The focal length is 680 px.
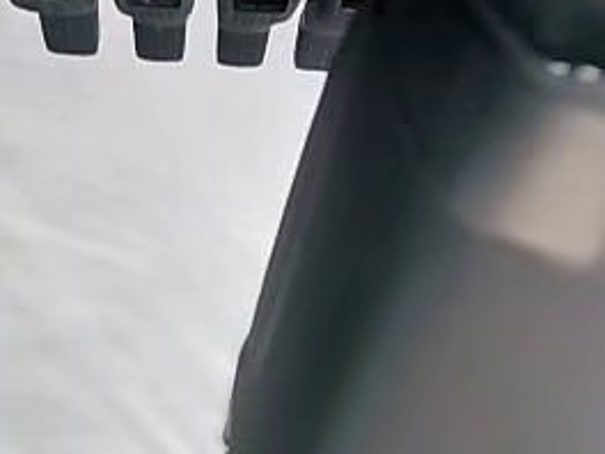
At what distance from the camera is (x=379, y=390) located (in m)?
0.06

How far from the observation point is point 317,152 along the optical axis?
0.06 metres

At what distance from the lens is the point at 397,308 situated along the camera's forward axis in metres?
0.06

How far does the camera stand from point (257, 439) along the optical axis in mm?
69

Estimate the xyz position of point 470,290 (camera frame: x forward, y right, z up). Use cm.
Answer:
(5.2, 1.2, -0.4)

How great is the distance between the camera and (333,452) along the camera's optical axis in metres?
0.06

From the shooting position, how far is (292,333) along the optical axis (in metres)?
0.06

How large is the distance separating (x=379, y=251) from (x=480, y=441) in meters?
0.02

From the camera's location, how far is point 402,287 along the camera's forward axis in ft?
0.18

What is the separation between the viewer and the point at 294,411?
0.211 feet

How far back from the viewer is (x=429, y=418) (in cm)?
5.6

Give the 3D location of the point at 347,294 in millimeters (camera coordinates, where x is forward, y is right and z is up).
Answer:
(58, 3, -5)

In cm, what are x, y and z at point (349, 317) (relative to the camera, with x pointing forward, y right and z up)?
(5.8, 0.4, -0.7)
